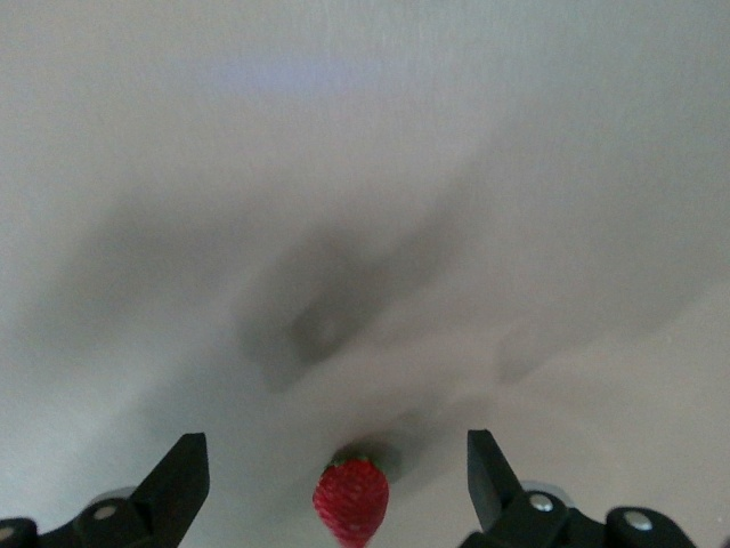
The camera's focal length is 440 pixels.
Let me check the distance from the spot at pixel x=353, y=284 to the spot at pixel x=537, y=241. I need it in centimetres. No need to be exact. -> 7 centimetres
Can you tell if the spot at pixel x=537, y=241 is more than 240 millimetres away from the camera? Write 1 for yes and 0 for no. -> 0
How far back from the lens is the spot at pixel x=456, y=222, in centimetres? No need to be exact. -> 16 centimetres
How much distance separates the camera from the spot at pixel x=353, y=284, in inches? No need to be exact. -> 7 inches
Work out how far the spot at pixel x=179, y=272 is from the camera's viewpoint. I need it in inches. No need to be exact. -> 6 inches
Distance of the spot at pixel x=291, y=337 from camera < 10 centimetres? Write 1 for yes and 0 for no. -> 0
